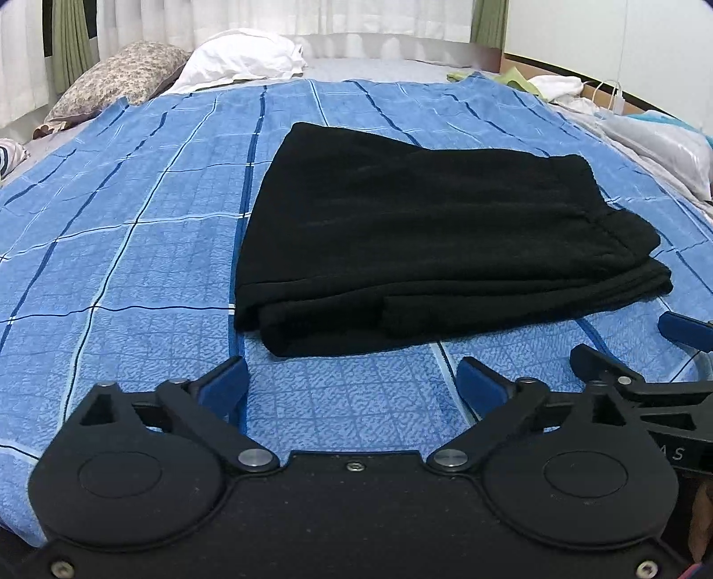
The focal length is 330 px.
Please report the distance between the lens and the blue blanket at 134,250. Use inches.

8.8 inches

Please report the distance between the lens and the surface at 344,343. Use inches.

6.4 inches

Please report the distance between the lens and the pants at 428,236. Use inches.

8.3 inches

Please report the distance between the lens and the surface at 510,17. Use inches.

43.6 inches

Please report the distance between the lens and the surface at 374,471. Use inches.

2.2 inches

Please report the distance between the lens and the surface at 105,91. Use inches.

28.7 inches

